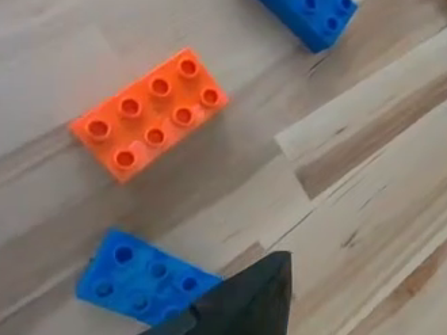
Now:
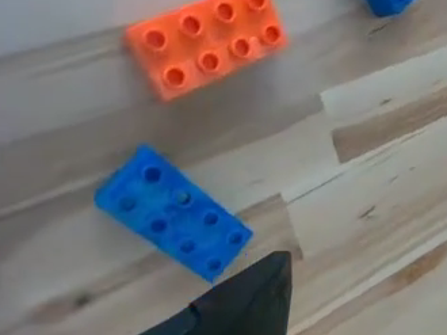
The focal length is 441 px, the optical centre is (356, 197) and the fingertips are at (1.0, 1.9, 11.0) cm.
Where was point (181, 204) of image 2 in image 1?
[158, 276]
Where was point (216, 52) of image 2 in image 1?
[159, 126]
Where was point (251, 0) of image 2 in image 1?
[183, 70]
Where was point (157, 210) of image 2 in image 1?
[136, 288]
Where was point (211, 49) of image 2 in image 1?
[155, 124]
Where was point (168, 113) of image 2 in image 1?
[129, 191]
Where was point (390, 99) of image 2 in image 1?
[346, 127]
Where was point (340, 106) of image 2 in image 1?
[297, 145]
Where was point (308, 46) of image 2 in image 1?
[252, 97]
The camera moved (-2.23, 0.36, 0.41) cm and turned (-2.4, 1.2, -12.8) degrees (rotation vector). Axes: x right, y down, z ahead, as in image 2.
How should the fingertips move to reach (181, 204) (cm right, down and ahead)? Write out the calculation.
Same point in image 1: (158, 276)
Lens distortion: small
Corrected for the turn = (158, 276) rotated by (2.4, -1.2, 12.8) degrees = (137, 211)
Parallax in x = 137 - 181 = -44 px
Pixels from centre = 137 - 356 = -219 px
Depth = (focal length * move right - pixels from centre * move ahead) / parallax = (441 * (-2.23) - (-219) * 0.41) / (-44) = (-983.43 - (-89.79)) / (-44) = -893.64 / (-44) = 20.3 cm
Right of the camera = (x - centre x) * depth / focal length = (181 - 356) * 20.3 / 441 = -8.1 cm
Down from the camera = (y - centre y) * depth / focal length = (204 - 197) * 20.3 / 441 = 0.3 cm
From the fingertips = (right, down, depth) - fingertips = (-8.1, 0.3, 20.3) - (1.0, 1.9, 11.0) = (-9.1, -1.6, 9.3) cm
Between the fingers? no
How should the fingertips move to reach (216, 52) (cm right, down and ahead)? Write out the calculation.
Same point in image 1: (159, 126)
Lens distortion: small
Corrected for the turn = (159, 126) rotated by (2.4, -1.2, 12.8) degrees = (169, 62)
Parallax in x = 169 - 216 = -47 px
Pixels from centre = 169 - 356 = -187 px
Depth = (focal length * move right - pixels from centre * move ahead) / parallax = (441 * (-2.23) - (-187) * 0.41) / (-47) = (-983.43 - (-76.67)) / (-47) = -906.76 / (-47) = 19.3 cm
Right of the camera = (x - centre x) * depth / focal length = (216 - 356) * 19.3 / 441 = -6.1 cm
Down from the camera = (y - centre y) * depth / focal length = (52 - 197) * 19.3 / 441 = -6.3 cm
From the fingertips = (right, down, depth) - fingertips = (-6.1, -6.3, 19.3) - (1.0, 1.9, 11.0) = (-7.1, -8.2, 8.3) cm
Between the fingers? no
